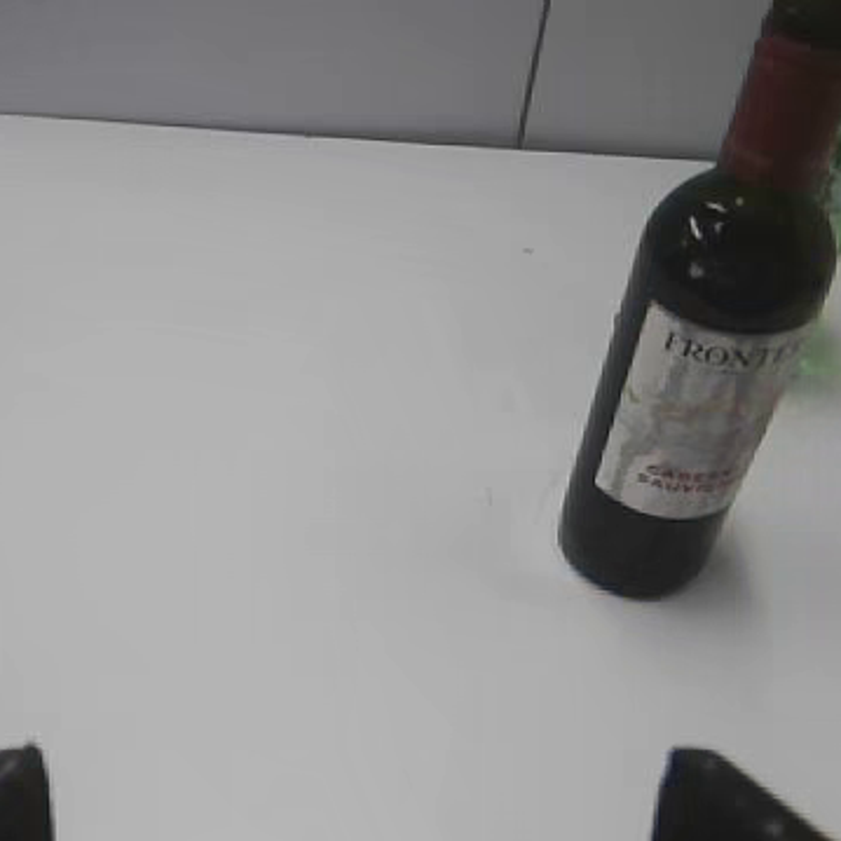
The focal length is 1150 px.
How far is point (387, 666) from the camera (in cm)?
43.5
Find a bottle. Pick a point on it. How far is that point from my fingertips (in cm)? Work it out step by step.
Where the fingertips would meet: at (351, 840), depth ~ 12.0 cm
Bottle: at (732, 275), depth ~ 34.4 cm
Forward = object depth - fingertip depth = 34.4 - 12.0 = 22.4 cm
Right of the fingertips ~ 11.7 cm
Down from the fingertips ~ -10.8 cm
Distance = sqrt(forward**2 + right**2 + down**2) = sqrt(22.4**2 + 11.7**2 + (-10.8)**2) = 27.5 cm
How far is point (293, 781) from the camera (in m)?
0.398
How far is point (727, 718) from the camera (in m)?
0.426
